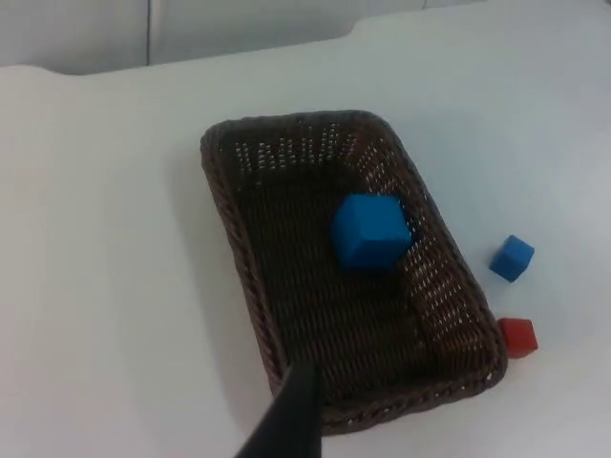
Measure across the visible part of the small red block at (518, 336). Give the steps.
Physical size ~ 3.3 cm
Edges: (513, 319), (525, 355)
Size in pixels = sqrt((525 - 513)**2 + (355 - 319)**2) = 38 px
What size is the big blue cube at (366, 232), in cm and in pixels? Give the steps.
Physical size ~ 7.4 cm
Edges: (331, 232), (410, 232)
Size in pixels = 410 - 331 = 79 px
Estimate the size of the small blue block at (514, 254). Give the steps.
Physical size ~ 4.0 cm
Edges: (501, 275), (523, 242)
Size in pixels = sqrt((523 - 501)**2 + (275 - 242)**2) = 40 px
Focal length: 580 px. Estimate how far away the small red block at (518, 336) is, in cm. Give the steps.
Depth = focal length * physical size / size in pixels = 580 * 3.3 / 38 = 50.4 cm
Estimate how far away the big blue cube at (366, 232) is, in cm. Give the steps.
Depth = focal length * physical size / size in pixels = 580 * 7.4 / 79 = 54.3 cm
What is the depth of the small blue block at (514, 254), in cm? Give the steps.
Depth = focal length * physical size / size in pixels = 580 * 4.0 / 40 = 58.0 cm
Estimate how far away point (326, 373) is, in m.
0.48
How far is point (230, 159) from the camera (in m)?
0.54
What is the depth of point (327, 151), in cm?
58.4
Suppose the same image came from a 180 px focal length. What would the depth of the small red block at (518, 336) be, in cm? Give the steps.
Depth = focal length * physical size / size in pixels = 180 * 3.3 / 38 = 15.6 cm
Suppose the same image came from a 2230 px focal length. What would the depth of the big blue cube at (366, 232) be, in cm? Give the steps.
Depth = focal length * physical size / size in pixels = 2230 * 7.4 / 79 = 208.9 cm
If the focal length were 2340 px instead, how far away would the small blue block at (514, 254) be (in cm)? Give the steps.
Depth = focal length * physical size / size in pixels = 2340 * 4.0 / 40 = 234.0 cm
